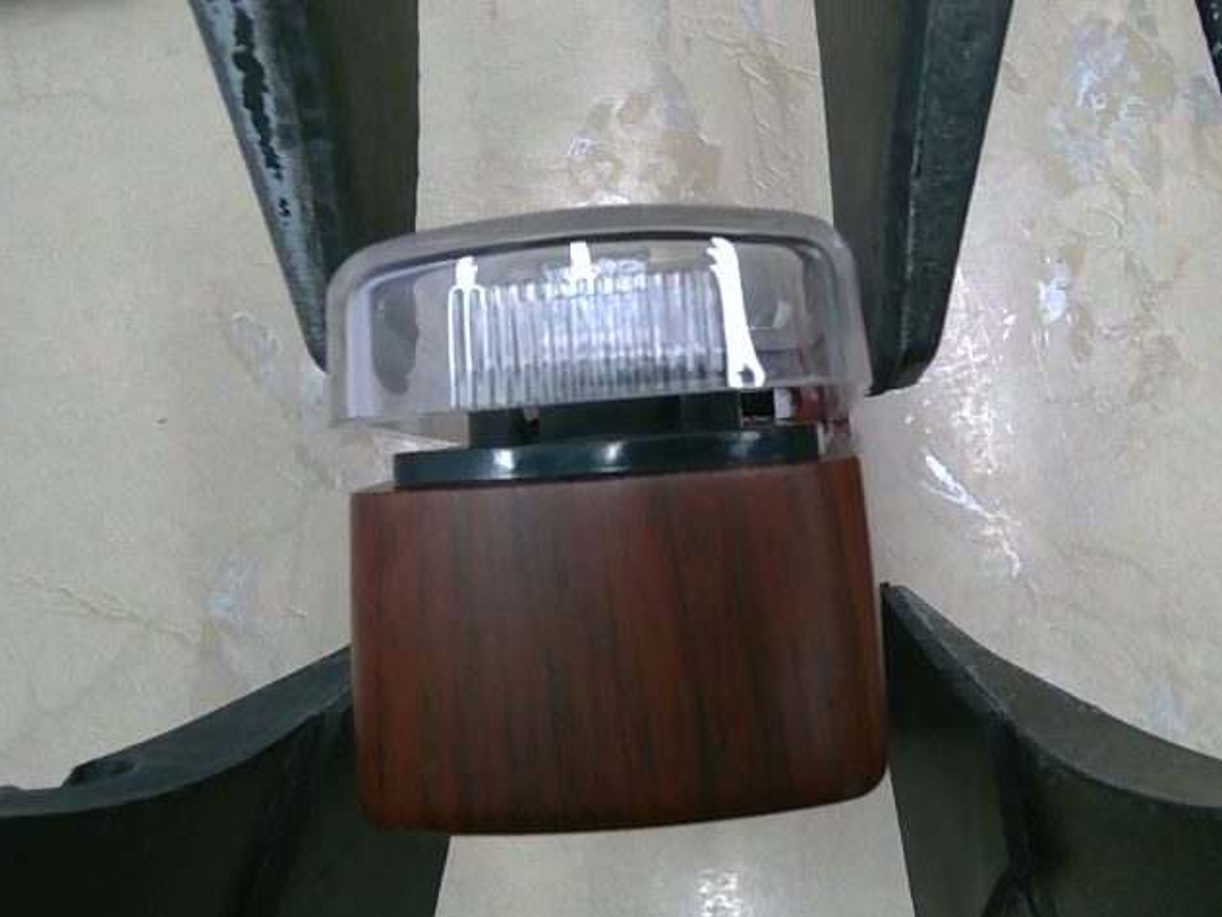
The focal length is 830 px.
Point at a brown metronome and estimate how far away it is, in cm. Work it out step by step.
Pixel: (615, 629)
Endpoints: (587, 209), (631, 825)
Size in the image = sqrt((631 - 587)**2 + (825 - 209)**2) = 618 px
Real size ~ 4.9 cm
Distance from the camera = focal length * real size / size in the image = 830 * 4.9 / 618 = 6.6 cm
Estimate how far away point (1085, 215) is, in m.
0.27
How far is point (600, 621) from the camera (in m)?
0.07
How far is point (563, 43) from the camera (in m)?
0.28
